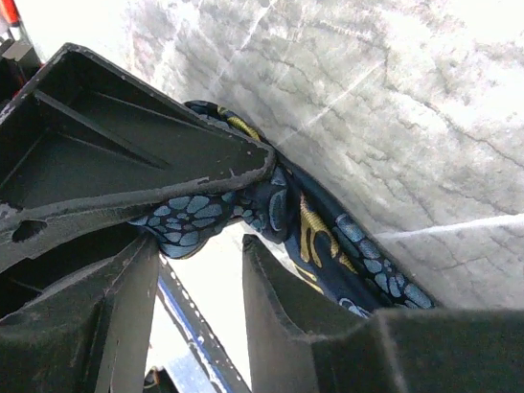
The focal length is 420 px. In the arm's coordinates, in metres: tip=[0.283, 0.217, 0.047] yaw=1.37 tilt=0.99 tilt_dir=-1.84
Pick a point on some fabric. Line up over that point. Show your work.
Fabric: pixel (284, 205)
Spot straight below the gripper: (278, 199)
Offset right in the picture ≈ 0.013 m
Offset up in the picture ≈ 0.014 m
Picture right, in the arm's axes = (cos(yaw), sin(yaw)) = (cos(1.37), sin(1.37)) = (0.199, 0.980)
Picture up, in the arm's axes = (-sin(yaw), cos(yaw)) = (-0.980, 0.199)
Move = offset right * picture right + offset up * picture up = 0.013 * (0.199, 0.980) + 0.014 * (-0.980, 0.199) = (-0.011, 0.016) m
Goal = tip + move = (0.283, 0.217) + (-0.011, 0.016) = (0.272, 0.233) m
Length of the move = sqrt((-0.011)^2 + 0.016^2) = 0.019 m
Lined up to begin with (within 0.02 m)? 0.019 < 0.02, so yes
